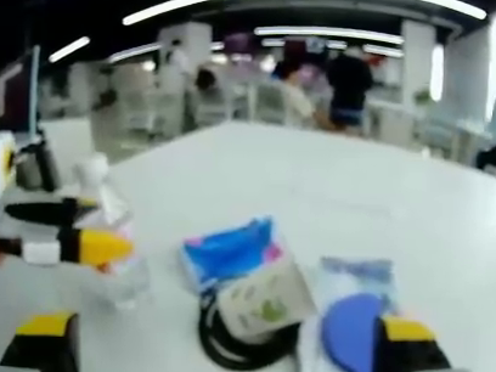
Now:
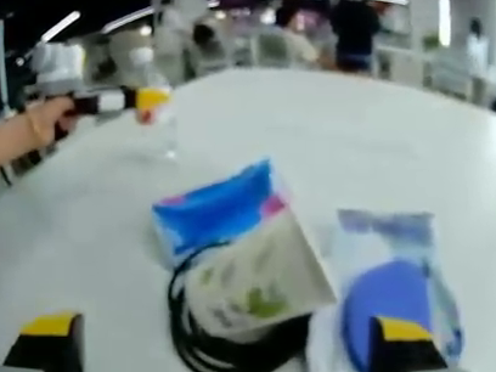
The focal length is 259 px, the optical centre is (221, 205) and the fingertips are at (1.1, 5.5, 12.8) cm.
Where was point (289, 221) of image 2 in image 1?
[289, 261]
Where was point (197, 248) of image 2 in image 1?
[218, 279]
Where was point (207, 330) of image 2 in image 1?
[232, 333]
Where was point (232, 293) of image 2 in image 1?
[252, 304]
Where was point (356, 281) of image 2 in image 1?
[332, 306]
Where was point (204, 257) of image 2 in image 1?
[227, 284]
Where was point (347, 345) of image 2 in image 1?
[325, 346]
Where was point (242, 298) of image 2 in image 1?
[259, 307]
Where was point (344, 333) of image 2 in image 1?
[323, 338]
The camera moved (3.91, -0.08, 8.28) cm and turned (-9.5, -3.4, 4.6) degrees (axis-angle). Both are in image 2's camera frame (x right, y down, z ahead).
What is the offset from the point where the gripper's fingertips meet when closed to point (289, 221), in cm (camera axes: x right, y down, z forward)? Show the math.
Match in image 1: (289, 261)
Lens distortion: too large to triangulate
Estimated depth ≈ 12.8 cm
Right of the camera = (x − centre x) × depth ÷ focal length = (289 − 221) × 12.8 ÷ 259 = 3.4 cm
Down from the camera = (y − centre y) × depth ÷ focal length = (221 − 205) × 12.8 ÷ 259 = 0.8 cm
Offset = (right, down, depth) − fingertips = (3.4, 0.8, 12.8) − (1.1, 5.5, 12.8) = (2.3, -4.7, 0.0) cm
Would the fingertips close on that exact spot? no
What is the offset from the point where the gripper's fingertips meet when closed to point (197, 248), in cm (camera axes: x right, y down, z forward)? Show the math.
Match in image 1: (218, 279)
Lens distortion: small
Without the rotation = (218, 279) rotated by (9.5, 3.4, -4.6) degrees = (237, 234)
Disparity in x = 237 − 197 = 40 px
Pixels from centre = 237 − 221 = 16 px
Depth = (focal length × move right − pixels from centre × move ahead) ÷ disparity = (259 × 3.91 − 16 × 8.28) ÷ 40 = (1012.69 − 132.48) ÷ 40 = 880.21 ÷ 40 = 22.0 cm
Right of the camera = (x − centre x) × depth ÷ focal length = (197 − 221) × 22.0 ÷ 259 = -2.0 cm
Down from the camera = (y − centre y) × depth ÷ focal length = (248 − 205) × 22.0 ÷ 259 = 3.7 cm
Offset = (right, down, depth) − fingertips = (-2.0, 3.7, 22.0) − (1.1, 5.5, 12.8) = (-3.1, -1.8, 9.2) cm
Would the fingertips close on that exact spot? no
